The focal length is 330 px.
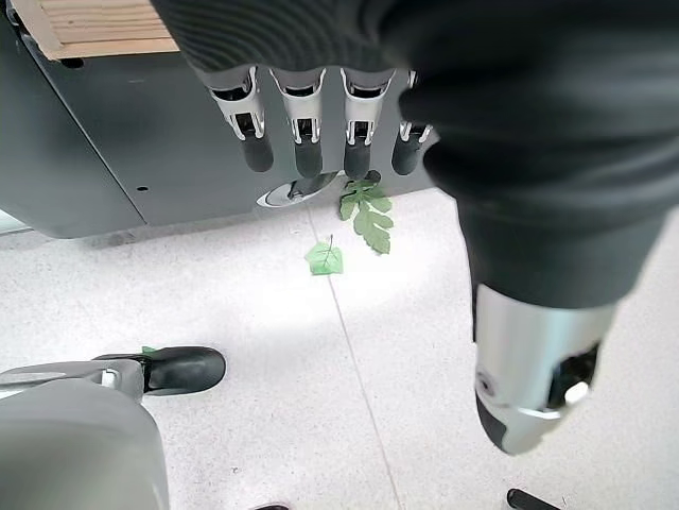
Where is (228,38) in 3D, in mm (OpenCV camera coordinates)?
(-25, -50, 71)

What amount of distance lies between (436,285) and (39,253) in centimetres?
72.8

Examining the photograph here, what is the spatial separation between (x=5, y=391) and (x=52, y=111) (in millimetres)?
206

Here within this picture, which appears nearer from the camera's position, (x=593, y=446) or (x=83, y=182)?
(x=83, y=182)

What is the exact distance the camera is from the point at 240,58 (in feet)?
0.26

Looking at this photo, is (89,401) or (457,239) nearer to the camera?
(89,401)

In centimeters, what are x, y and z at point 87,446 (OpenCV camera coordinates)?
(-13.1, 8.7, 16.7)

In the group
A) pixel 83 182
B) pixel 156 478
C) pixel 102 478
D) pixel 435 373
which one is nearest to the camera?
pixel 102 478

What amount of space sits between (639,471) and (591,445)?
0.15 meters

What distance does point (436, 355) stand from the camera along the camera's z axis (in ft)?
2.28

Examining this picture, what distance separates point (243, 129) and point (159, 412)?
51.9 cm

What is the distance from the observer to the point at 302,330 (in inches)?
24.35

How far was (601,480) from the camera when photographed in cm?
70.2

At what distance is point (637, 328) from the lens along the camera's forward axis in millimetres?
927

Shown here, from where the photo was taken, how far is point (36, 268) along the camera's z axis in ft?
1.69

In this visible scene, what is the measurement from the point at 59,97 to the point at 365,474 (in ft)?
2.06

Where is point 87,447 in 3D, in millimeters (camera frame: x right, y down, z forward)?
(-131, 87, 167)

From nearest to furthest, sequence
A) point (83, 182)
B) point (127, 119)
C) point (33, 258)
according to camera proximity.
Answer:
1. point (127, 119)
2. point (83, 182)
3. point (33, 258)

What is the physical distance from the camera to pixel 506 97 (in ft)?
0.16

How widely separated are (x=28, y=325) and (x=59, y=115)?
1.309 feet

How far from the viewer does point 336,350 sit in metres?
0.63

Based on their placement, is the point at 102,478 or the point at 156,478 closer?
the point at 102,478

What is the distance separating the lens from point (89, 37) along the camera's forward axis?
0.17 meters
